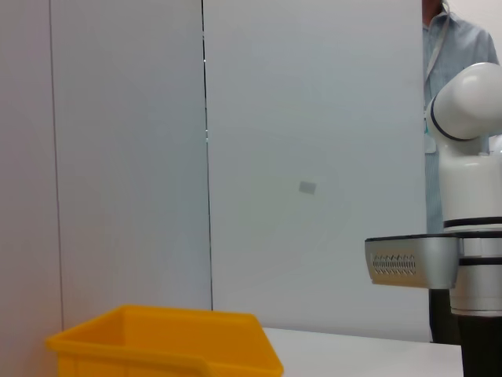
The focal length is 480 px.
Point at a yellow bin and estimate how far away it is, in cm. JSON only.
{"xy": [165, 341], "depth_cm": 59.3}
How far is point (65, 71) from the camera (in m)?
0.578
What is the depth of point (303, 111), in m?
0.873
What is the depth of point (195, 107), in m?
0.898
